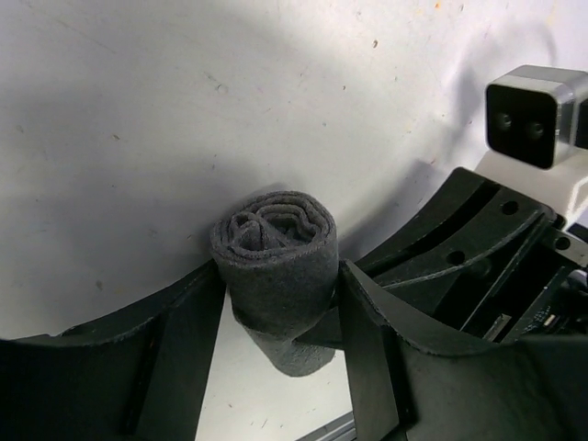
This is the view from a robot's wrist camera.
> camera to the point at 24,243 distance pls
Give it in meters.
0.101 m
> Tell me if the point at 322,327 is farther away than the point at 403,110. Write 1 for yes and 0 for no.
0
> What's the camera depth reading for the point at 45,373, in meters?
0.047 m
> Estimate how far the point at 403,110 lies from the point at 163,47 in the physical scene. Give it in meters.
0.128 m
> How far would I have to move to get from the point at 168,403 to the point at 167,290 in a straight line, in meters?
0.030 m
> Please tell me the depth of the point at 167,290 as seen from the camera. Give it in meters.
0.103 m
